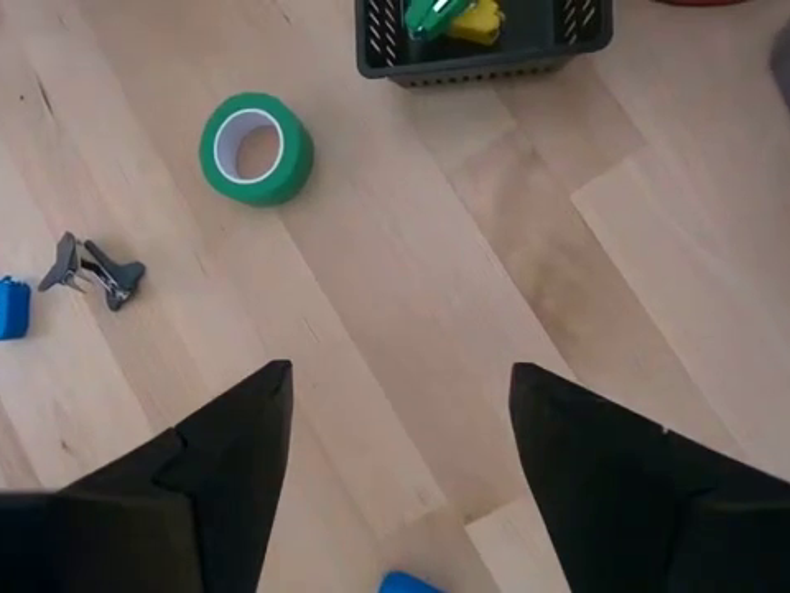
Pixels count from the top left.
the green tape roll depth estimate (cm): 30.0
estimated depth of the basket (cm): 28.0
width across the green tape roll (cm): 6.4
